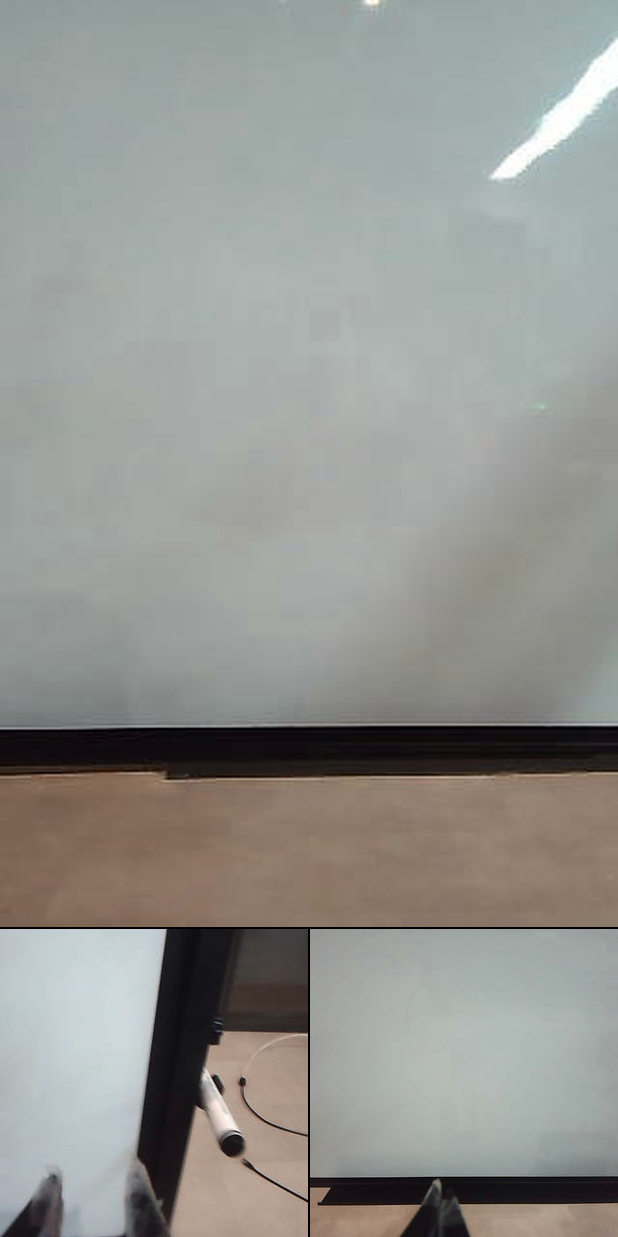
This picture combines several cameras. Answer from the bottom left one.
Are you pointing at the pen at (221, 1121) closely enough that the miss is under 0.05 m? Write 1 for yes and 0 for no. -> 0
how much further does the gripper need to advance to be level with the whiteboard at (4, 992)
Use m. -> ~0.156 m
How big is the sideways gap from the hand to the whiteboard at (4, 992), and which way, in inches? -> 2.8 in to the left
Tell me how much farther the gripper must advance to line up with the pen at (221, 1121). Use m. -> ~0.123 m
